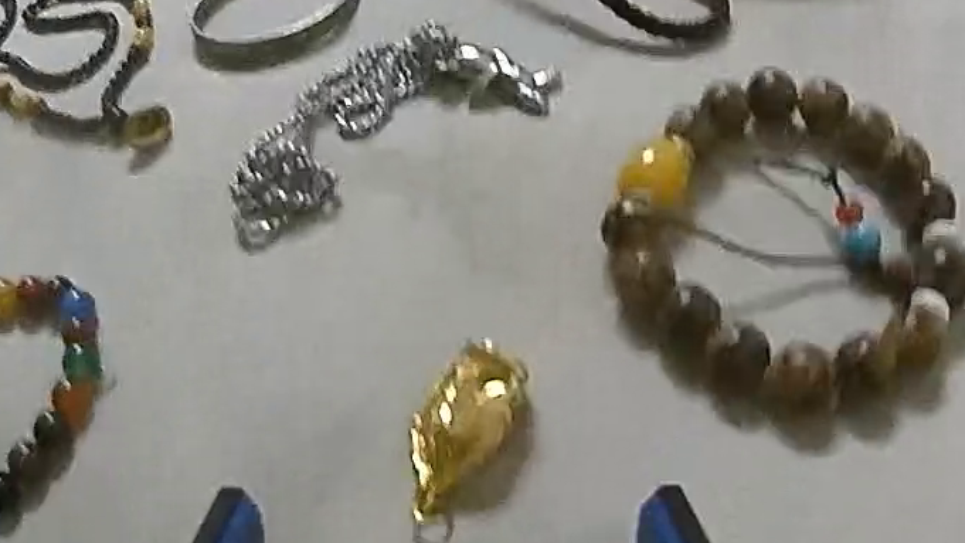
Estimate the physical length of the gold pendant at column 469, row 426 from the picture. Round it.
about 1 inch
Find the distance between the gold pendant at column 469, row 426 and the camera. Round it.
about 5 inches
